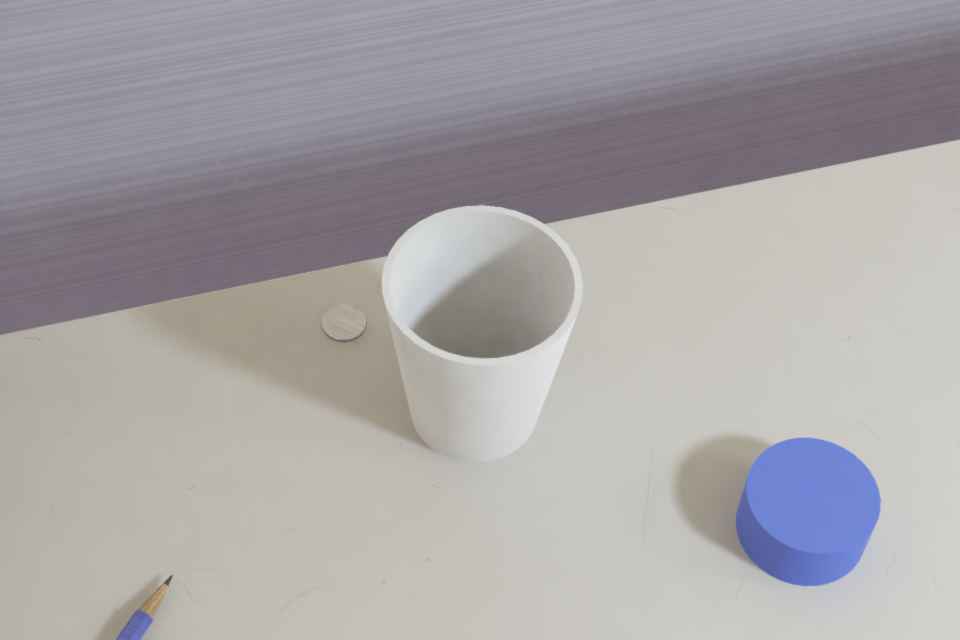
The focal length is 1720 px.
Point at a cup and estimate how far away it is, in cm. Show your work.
Position in the image: (482, 312)
Edge pixels: (424, 439), (510, 210)
Size in pixels = √((510 - 424)² + (439 - 210)²) = 245 px
Real size ≈ 10.3 cm
Distance from the camera = focal length · real size / size in pixels = 1720 · 10.3 / 245 = 72.3 cm
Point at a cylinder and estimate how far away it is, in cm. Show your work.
Position in the image: (807, 511)
Edge pixels: (776, 578), (836, 444)
Size in pixels = √((836 - 776)² + (578 - 444)²) = 147 px
Real size ≈ 5.9 cm
Distance from the camera = focal length · real size / size in pixels = 1720 · 5.9 / 147 = 69.0 cm
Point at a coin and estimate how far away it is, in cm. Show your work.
Position in the image: (343, 323)
Edge pixels: (321, 323), (366, 323)
Size in pixels = 366 - 321 = 45 px
Real size ≈ 1.9 cm
Distance from the camera = focal length · real size / size in pixels = 1720 · 1.9 / 45 = 72.6 cm
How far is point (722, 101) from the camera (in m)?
1.293
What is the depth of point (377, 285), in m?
0.762
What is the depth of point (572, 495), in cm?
70.2
